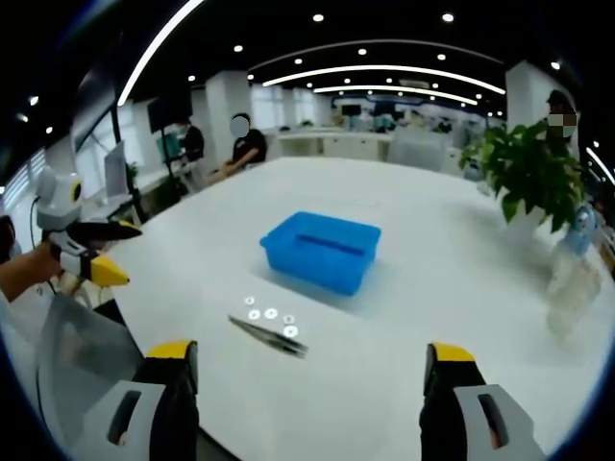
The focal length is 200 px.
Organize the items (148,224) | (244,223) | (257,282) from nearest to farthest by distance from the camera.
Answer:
(257,282) → (244,223) → (148,224)

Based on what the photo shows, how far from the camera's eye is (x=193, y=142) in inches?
73.67

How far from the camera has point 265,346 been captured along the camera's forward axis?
0.23 metres

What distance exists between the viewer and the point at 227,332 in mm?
241

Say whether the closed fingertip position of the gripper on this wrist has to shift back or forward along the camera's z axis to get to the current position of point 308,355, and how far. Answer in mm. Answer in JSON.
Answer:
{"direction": "forward", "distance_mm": 87}

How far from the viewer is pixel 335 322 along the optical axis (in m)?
0.25

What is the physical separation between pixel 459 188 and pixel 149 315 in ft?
3.36

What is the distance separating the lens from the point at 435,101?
339.7 centimetres

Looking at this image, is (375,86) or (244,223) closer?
(244,223)

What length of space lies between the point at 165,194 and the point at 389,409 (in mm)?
3051

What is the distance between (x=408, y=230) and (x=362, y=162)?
0.66 m

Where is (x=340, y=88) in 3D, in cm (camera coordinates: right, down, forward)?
(85.1, -436.1, 446.1)

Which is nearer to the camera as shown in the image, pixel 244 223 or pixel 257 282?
pixel 257 282

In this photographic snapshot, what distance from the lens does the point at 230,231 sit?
46.7cm

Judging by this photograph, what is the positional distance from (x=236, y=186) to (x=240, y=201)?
181 mm

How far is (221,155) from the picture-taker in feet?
11.18

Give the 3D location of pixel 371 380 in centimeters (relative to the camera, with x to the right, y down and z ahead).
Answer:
(6.6, 14.9, 17.7)

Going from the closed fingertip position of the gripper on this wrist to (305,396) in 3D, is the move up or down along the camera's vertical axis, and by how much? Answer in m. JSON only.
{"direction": "down", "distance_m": 0.098}

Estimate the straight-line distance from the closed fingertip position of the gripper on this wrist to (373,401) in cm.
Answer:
12.3

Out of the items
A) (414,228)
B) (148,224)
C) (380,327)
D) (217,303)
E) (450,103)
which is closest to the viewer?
(380,327)

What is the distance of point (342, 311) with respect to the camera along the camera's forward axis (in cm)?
26.2

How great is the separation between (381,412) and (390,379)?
1.60 inches

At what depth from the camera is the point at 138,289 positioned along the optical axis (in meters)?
0.31

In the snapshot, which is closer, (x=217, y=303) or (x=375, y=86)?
(x=217, y=303)

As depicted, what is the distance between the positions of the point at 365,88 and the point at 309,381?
6115 mm

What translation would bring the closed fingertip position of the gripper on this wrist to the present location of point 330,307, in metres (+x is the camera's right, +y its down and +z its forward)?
(0.023, 0.027, 0.145)

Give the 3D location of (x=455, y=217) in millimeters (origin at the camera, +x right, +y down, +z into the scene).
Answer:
(401, -72, 454)
